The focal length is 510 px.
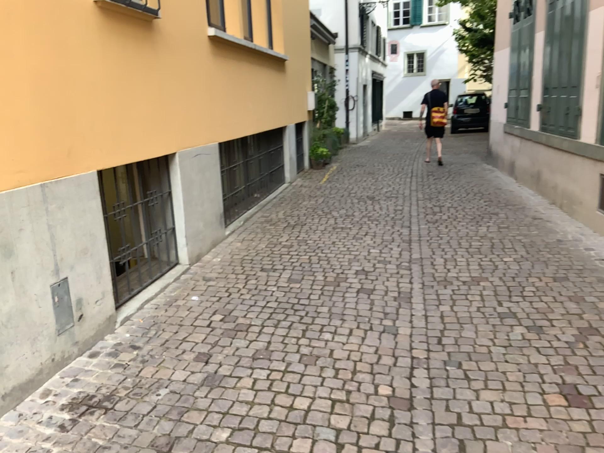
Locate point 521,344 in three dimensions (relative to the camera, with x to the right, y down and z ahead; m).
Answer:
(1.33, 0.70, 3.00)

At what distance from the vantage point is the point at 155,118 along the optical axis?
152 inches

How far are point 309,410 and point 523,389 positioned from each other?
110 centimetres

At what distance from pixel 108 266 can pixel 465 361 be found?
2.26 metres

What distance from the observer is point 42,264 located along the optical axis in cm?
265

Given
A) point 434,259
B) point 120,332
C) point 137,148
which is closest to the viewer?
point 120,332

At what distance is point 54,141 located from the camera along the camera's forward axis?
2711mm

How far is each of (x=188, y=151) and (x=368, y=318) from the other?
2196mm

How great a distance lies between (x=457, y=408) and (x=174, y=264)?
110 inches

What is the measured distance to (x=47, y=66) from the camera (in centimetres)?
266

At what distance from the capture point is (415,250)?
4875mm

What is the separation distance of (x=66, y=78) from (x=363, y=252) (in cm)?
301

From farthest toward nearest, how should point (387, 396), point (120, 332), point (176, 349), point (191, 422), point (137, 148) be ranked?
point (137, 148) > point (120, 332) > point (176, 349) > point (387, 396) > point (191, 422)

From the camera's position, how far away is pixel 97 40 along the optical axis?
10.1 ft

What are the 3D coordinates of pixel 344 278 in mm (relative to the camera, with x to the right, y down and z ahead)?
(394, 428, 4191)

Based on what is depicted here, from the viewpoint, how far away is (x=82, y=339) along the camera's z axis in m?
2.98

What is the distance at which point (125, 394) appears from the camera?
259cm

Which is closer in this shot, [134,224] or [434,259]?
[134,224]

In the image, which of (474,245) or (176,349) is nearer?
(176,349)

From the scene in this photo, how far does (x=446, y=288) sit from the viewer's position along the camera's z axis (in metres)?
3.92

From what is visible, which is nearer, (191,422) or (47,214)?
(191,422)

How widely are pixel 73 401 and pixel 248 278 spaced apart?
6.13ft

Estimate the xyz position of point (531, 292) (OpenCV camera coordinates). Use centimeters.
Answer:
(172, 49, 373)
